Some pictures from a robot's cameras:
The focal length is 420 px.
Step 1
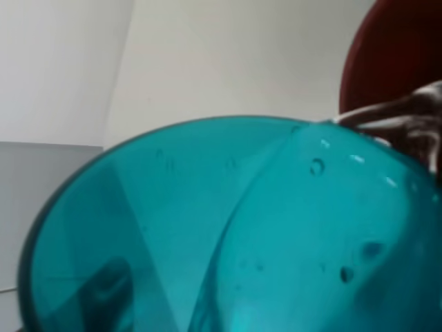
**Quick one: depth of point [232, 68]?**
368 mm

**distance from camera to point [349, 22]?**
259 mm

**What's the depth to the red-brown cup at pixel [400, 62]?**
174 mm

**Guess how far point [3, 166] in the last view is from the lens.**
618 mm

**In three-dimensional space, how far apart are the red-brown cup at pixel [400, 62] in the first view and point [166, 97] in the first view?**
338 mm

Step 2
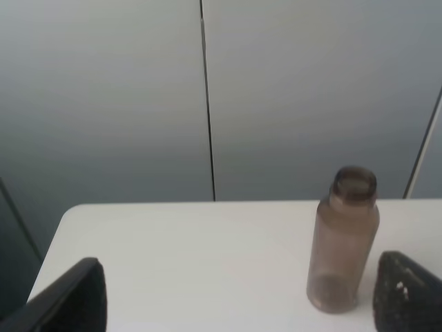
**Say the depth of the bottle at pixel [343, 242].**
412 mm

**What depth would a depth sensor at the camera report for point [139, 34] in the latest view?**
642 mm

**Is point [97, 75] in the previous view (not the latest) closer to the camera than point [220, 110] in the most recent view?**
Yep

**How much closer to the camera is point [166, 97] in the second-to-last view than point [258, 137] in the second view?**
296 mm

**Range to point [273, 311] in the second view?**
535 mm

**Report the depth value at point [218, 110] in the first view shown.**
387 mm

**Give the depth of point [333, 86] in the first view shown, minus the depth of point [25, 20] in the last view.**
-358 mm

